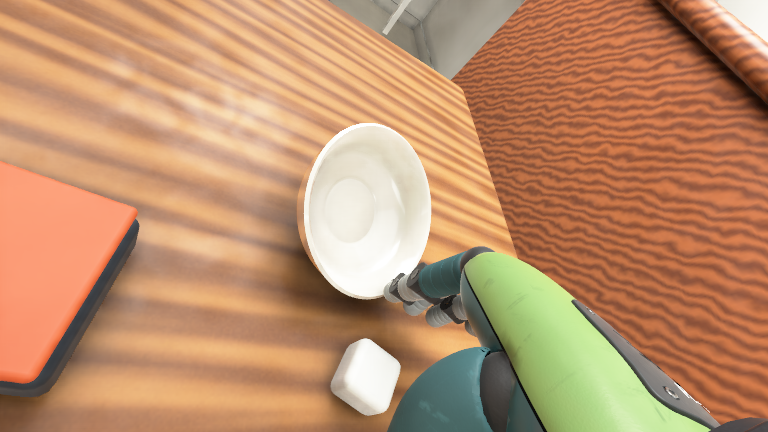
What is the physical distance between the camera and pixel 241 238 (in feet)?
0.66

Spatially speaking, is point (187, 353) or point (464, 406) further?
point (187, 353)

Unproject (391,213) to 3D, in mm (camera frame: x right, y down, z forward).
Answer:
(6, -2, 259)

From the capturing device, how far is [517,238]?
64.1 centimetres

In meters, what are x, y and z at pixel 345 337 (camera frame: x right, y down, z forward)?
(-0.023, 0.073, 0.207)

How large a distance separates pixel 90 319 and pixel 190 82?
16.6 centimetres

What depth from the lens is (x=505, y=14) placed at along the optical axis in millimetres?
1993

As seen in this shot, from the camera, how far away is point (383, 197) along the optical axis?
255 mm

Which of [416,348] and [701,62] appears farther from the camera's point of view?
[701,62]

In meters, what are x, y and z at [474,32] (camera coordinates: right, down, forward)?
(0.577, -1.170, 2.194)

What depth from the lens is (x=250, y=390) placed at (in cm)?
16.4

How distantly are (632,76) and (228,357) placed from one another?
0.67 m

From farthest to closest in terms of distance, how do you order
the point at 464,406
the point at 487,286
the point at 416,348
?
the point at 416,348 > the point at 487,286 > the point at 464,406

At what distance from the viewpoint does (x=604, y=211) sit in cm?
52.6

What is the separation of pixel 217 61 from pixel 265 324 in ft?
0.66

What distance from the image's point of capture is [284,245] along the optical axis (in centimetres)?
21.4

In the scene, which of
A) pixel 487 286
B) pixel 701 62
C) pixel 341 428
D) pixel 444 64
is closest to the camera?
pixel 487 286

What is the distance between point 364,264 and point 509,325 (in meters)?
0.15

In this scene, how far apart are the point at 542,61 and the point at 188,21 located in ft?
2.19

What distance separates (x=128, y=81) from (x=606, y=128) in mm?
625

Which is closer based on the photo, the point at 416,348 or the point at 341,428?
the point at 341,428

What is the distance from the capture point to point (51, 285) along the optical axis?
0.12 meters

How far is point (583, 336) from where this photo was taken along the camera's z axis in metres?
0.08
